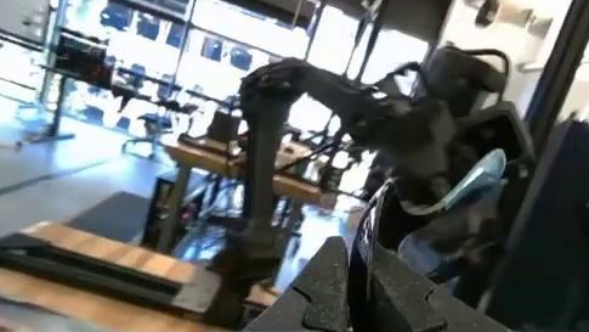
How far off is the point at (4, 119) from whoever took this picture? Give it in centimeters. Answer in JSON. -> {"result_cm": 442.7}
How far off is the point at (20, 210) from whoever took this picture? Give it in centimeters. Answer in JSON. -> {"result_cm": 264.8}
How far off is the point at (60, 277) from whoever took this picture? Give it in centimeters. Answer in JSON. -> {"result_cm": 61.9}
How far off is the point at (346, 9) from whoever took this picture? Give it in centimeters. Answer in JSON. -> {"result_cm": 471.5}
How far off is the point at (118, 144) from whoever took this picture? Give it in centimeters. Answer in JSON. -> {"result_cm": 488.1}
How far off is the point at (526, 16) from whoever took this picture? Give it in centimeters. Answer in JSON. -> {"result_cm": 448.7}
